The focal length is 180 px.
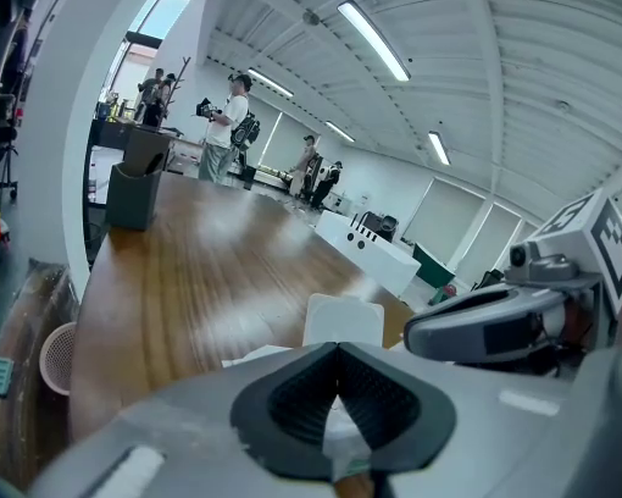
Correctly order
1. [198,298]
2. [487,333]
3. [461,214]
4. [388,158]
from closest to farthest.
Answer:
[487,333], [198,298], [461,214], [388,158]

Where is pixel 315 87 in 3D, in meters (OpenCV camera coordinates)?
(0.016, -3.540, 3.265)

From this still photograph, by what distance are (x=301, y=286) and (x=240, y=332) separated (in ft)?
0.52

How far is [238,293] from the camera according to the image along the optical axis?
25.9cm

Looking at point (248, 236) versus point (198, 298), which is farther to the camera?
point (248, 236)

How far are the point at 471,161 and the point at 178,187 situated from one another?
441.5cm

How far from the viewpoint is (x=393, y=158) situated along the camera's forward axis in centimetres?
430.9

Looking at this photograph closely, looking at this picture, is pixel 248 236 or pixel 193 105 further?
pixel 193 105

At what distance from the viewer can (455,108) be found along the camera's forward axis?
1.76m

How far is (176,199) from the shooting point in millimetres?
441

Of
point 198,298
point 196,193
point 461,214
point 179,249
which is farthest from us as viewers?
point 461,214

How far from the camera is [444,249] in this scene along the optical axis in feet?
12.07

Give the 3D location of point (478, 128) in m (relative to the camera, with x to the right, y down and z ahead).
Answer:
(2.471, -1.833, 1.808)

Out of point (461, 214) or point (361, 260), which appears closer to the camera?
point (361, 260)

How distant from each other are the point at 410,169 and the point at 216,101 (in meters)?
5.36

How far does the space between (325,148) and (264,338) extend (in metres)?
5.50

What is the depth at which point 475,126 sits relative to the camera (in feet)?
5.96

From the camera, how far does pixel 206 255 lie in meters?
0.30

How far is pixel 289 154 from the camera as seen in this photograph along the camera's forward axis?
4.95 m

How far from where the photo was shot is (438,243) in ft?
12.37

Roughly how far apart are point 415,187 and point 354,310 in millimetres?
4876

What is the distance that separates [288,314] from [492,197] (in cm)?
505.4

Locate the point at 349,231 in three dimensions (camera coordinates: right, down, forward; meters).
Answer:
(0.484, -0.224, 2.281)
